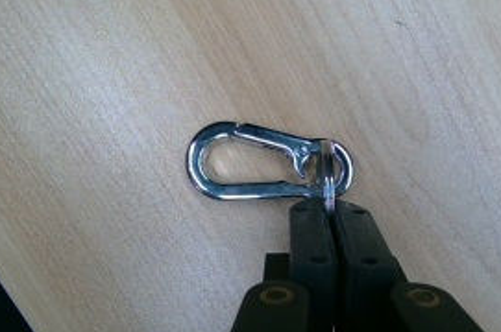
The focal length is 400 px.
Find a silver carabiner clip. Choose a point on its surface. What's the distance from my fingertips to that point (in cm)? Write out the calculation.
Where the fingertips would meet: pixel (325, 242), depth: about 11.2 cm
Silver carabiner clip: pixel (300, 148), depth: about 11.5 cm
Ahead = object depth - fingertip depth = 11.5 - 11.2 = 0.3 cm
Right of the fingertips: about -0.7 cm
Down from the fingertips: about -2.7 cm
Total distance = sqrt(ahead^2 + right^2 + down^2) = sqrt(0.3^2 + (-0.7)^2 + (-2.7)^2) = 2.8 cm
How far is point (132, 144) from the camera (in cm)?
12.0
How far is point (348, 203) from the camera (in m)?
0.106
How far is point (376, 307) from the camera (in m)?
0.078
